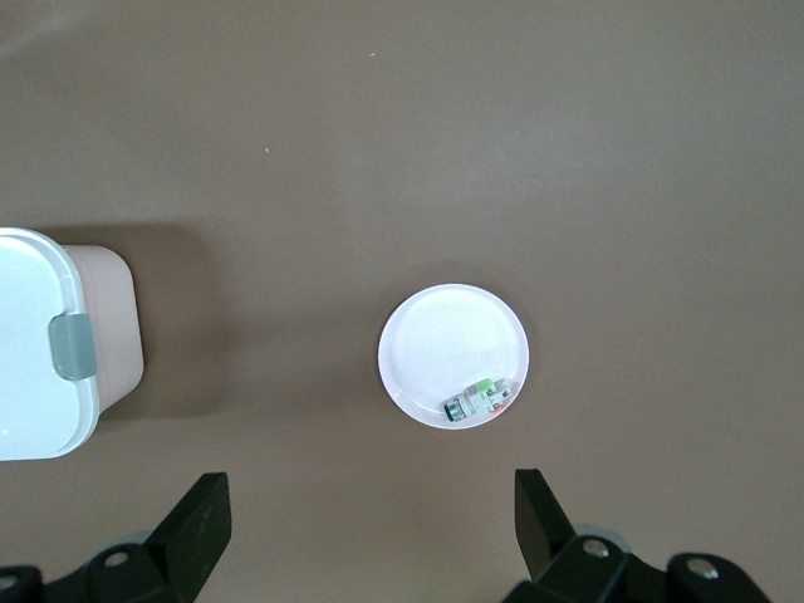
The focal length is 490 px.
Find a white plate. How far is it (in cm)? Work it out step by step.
Pixel: (454, 336)
Opposite edges: (378, 356), (528, 356)
Apparent span = 528 - 378 = 150 px
True span ~ 18.5 cm
Depth = focal length * true span / apparent span = 490 * 18.5 / 150 = 60.4 cm
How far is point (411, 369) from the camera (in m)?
0.61
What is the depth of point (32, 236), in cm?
46.6
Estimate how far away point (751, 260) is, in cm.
57.6
